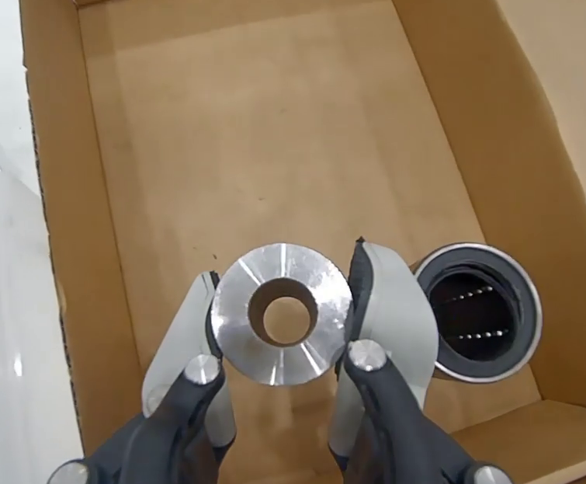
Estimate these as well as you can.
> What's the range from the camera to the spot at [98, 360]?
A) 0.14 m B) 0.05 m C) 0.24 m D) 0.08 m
A
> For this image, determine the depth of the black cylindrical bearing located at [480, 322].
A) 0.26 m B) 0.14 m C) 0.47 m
B
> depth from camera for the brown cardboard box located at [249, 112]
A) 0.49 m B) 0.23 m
B
